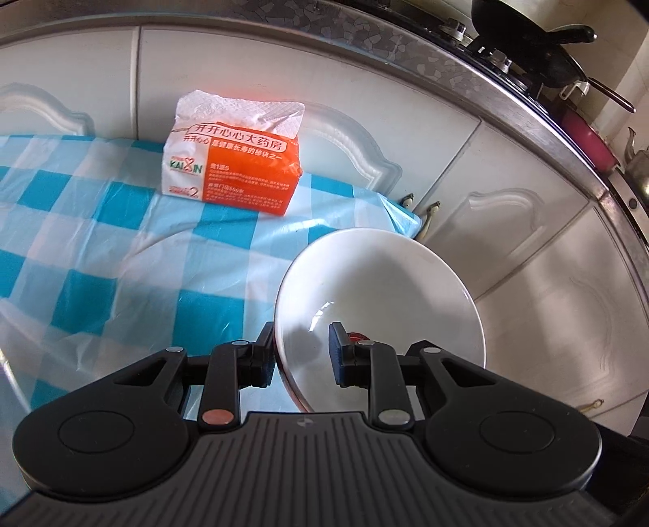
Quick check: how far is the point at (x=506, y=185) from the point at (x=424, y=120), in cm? approx 20.2 cm
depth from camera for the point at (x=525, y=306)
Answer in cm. The camera is 64.2 cm from the point at (x=525, y=306).
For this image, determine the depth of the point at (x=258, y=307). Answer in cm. 25.5 cm, roughly.
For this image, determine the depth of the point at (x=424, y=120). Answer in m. It's roughly 0.326 m from the lens.
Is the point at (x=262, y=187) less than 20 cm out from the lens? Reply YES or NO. NO.
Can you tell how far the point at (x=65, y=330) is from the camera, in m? Maybe 0.177 m.
